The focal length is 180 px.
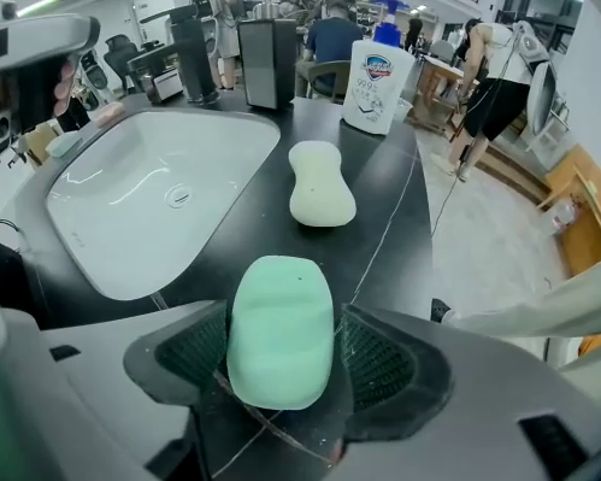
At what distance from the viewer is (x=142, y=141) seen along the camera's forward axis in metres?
0.213

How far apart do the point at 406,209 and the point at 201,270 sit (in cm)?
20.0

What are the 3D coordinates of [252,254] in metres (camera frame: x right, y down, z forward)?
(-0.038, 0.012, 0.143)

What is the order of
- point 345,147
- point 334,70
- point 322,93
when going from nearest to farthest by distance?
point 345,147 < point 334,70 < point 322,93

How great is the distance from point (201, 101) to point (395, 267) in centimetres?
40.6

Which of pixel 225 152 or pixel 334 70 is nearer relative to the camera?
pixel 225 152

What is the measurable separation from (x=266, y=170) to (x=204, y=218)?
84mm

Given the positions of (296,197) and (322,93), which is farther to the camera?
(322,93)

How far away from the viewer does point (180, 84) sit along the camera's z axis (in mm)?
270

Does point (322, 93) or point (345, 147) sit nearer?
point (345, 147)

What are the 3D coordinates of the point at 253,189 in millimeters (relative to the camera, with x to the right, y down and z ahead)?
(-47, -50, 173)

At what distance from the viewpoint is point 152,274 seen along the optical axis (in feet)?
0.419

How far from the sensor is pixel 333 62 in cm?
83.9

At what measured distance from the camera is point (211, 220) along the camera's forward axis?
156 millimetres

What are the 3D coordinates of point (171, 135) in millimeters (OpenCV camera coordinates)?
(-205, -164, 220)

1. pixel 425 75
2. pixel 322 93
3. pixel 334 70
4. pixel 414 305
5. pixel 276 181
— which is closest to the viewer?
pixel 414 305

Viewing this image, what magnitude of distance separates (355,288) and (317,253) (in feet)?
0.132

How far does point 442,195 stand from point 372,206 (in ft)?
5.092

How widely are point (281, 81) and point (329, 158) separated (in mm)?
172

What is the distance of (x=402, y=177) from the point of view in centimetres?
19.5

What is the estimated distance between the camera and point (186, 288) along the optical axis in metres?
0.126

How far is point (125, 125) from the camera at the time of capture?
23.9cm

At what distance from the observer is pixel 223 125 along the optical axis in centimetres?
23.2
